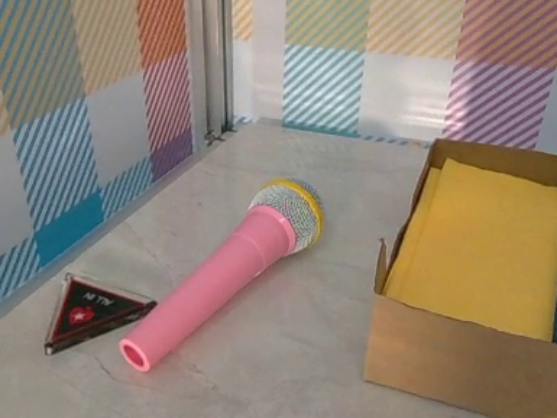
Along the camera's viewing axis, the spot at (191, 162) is 25.7 in out.
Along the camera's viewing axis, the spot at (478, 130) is 23.1 in out.
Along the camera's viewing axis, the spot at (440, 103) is 23.1 in out.
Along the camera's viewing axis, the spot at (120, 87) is 20.4 in out.
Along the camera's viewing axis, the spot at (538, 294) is 12.4 in out.
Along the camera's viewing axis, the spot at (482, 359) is 10.2 in out.
